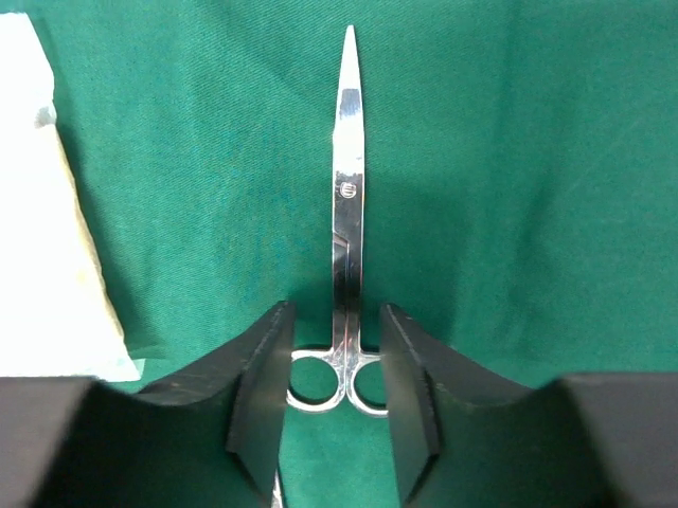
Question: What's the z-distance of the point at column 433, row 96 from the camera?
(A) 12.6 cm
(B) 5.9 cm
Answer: A

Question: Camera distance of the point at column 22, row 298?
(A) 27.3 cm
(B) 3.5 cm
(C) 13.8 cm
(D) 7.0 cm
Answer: C

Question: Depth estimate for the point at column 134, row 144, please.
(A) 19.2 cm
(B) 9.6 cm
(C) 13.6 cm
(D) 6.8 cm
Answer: C

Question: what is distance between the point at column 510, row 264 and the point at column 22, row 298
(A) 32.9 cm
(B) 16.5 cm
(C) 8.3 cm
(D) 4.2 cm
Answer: B

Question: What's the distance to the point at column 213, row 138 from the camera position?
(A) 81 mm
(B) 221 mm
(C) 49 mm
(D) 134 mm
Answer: D

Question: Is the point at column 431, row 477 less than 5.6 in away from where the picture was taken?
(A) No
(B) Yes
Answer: B

